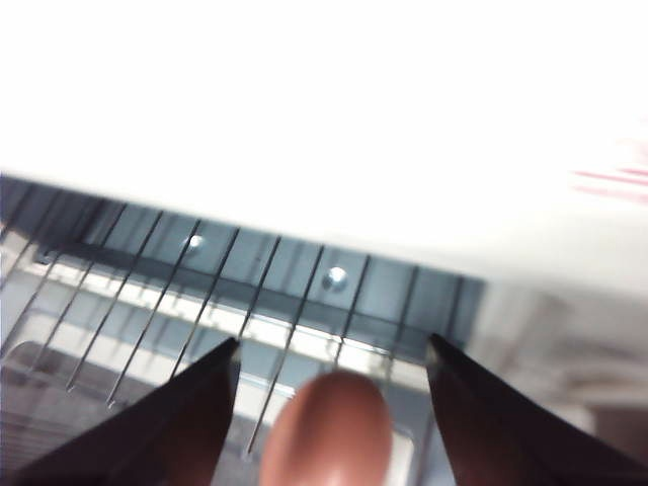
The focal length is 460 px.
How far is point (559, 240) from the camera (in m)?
0.071
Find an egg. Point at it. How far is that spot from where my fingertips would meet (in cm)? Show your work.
Where the fingertips would meet: pixel (335, 351), depth ≈ 12.3 cm
Egg: pixel (311, 427), depth ≈ 10.5 cm
Forward = object depth − fingertip depth = 10.5 − 12.3 = -1.8 cm
Right of the fingertips ≈ -0.6 cm
Down from the fingertips ≈ 1.3 cm
Distance = √(forward² + right² + down²) = √((-1.8)² + (-0.6)² + 1.3²) = 2.3 cm
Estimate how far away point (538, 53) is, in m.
0.088
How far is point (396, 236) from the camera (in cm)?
7.7
